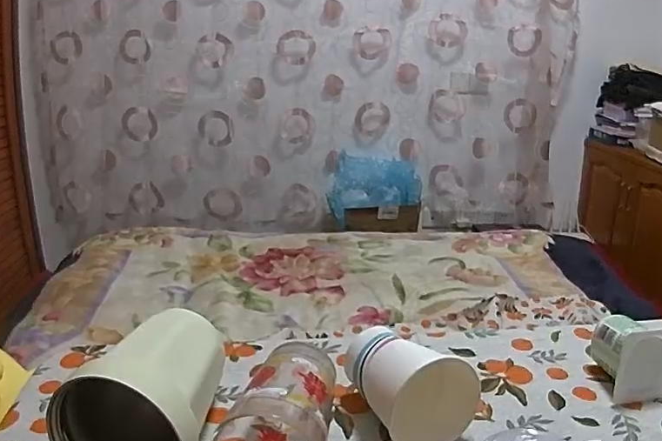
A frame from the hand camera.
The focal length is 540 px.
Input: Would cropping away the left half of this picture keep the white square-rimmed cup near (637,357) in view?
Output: yes
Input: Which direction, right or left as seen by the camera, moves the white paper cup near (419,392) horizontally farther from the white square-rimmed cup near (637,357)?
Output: left
